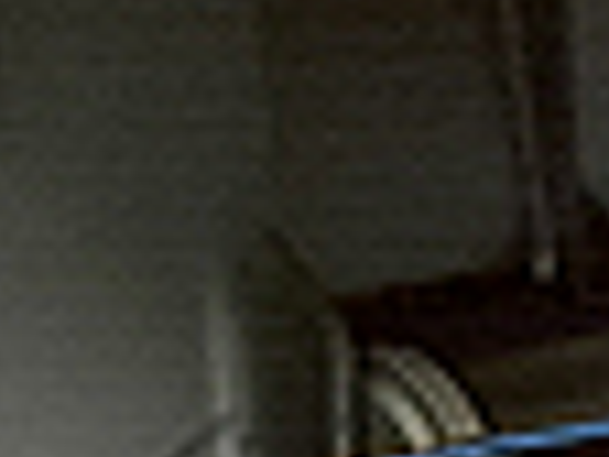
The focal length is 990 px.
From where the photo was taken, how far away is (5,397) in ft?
1.290

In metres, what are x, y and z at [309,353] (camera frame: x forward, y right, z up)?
(0.440, 0.002, -0.056)

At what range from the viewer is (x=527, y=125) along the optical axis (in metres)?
0.580

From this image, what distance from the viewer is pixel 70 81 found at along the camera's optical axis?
417 mm

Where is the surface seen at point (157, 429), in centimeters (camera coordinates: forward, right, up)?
(42.1, -6.4, -8.8)

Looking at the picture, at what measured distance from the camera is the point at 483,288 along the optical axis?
1.800 ft

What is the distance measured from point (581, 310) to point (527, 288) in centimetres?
4.1

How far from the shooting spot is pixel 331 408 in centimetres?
43.1

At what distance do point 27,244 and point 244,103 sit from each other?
119 millimetres

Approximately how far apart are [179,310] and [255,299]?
3.6 cm

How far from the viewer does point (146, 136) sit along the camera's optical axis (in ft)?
1.416

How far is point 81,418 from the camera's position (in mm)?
406

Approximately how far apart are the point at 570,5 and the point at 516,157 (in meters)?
0.083

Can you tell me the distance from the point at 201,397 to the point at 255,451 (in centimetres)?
3.5

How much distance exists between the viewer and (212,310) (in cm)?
43.8

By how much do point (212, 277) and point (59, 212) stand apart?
0.244 feet

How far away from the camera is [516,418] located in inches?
16.37

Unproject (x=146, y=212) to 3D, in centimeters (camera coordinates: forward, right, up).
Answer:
(42.9, -6.9, 0.7)
